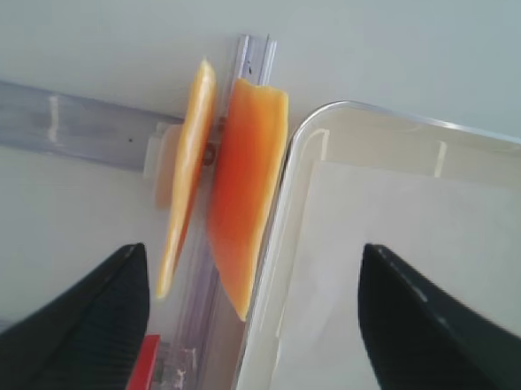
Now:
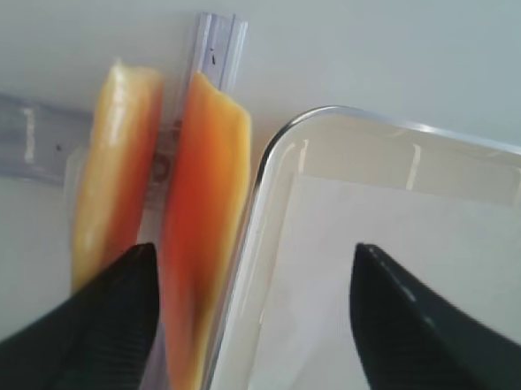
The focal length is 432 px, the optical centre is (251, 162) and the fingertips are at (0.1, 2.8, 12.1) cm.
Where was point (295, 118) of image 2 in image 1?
[314, 111]
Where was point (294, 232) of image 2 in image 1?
[314, 209]
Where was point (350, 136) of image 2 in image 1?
[360, 127]
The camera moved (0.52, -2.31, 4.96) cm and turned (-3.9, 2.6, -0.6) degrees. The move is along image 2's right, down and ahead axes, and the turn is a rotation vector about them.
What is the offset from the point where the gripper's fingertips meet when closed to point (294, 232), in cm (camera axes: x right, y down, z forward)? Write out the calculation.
Match in image 1: (314, 209)
Lens distortion: small
Corrected for the turn = (314, 209) rotated by (3.9, -2.6, 0.6) degrees = (293, 180)
Shift in y = 180 - 232 = -52 px
Pixels from centre = 180 - 162 = 18 px
Depth = (focal length * move down - pixels from centre * move ahead) / shift = (432 * (-2.31) - 18 * 4.96) / (-52) = (-997.92 - 89.28) / (-52) = -1087.2 / (-52) = 20.9 cm
Right of the camera = (x - centre x) * depth / focal length = (294 - 251) * 20.9 / 432 = 2.1 cm
Down from the camera = (y - centre y) * depth / focal length = (232 - 162) * 20.9 / 432 = 3.4 cm
From the fingertips = (right, down, depth) - fingertips = (2.1, 3.4, 20.9) - (0.1, 2.8, 12.1) = (2.0, 0.6, 8.8) cm
Between the fingers? no
